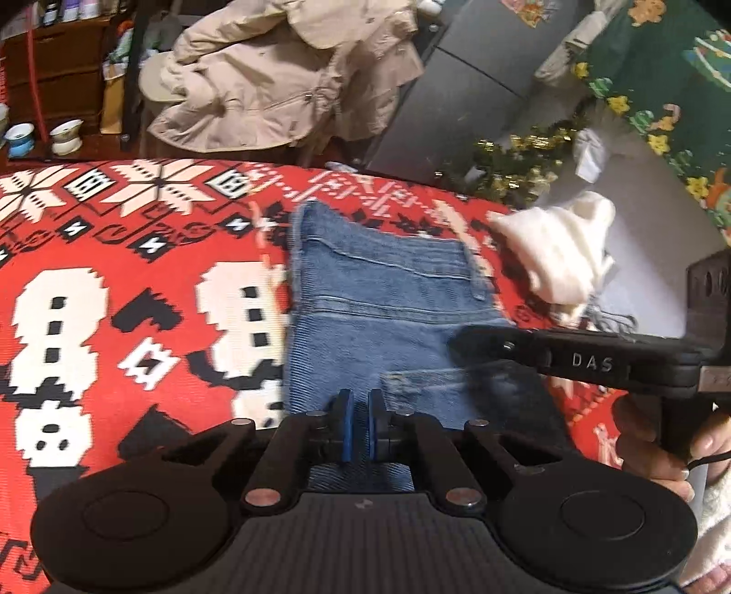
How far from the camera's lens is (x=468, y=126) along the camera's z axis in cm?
122.4

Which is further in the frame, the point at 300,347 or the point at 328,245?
the point at 328,245

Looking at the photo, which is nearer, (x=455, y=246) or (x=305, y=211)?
(x=305, y=211)

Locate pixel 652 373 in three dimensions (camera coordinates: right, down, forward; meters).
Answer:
(0.135, 0.026, 0.116)

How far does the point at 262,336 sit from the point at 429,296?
0.123m

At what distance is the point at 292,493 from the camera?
6.3cm

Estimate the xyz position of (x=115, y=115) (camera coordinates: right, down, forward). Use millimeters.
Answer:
(-929, -758, 836)

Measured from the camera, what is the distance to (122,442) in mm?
132

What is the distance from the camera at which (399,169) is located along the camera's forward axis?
4.556 ft

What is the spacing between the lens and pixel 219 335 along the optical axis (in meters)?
0.191

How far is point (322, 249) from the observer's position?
0.218 m

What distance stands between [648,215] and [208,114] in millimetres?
1273

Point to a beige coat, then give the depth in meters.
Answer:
(283, 73), 0.480 meters

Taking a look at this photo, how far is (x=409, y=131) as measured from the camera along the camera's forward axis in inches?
47.85

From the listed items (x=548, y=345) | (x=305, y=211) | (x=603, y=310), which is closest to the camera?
(x=548, y=345)

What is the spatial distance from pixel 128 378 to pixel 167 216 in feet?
0.434

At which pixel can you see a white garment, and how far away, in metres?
(562, 251), 0.323 metres

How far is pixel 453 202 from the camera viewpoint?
0.427m

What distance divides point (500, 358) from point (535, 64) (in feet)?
4.654
